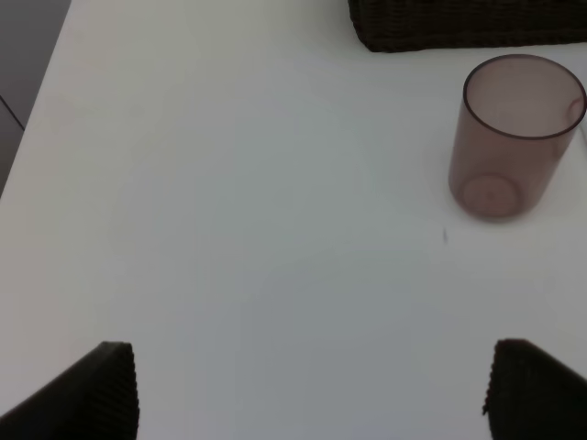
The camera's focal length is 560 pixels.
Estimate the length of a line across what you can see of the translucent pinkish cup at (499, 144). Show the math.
Physical size ≈ 10.9 cm
Opposite edges: (465, 211), (545, 58)
Size in pixels = √((545 - 465)² + (211 - 58)²) = 173 px
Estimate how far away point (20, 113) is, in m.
0.88
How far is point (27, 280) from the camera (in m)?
0.39
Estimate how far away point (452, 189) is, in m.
0.40
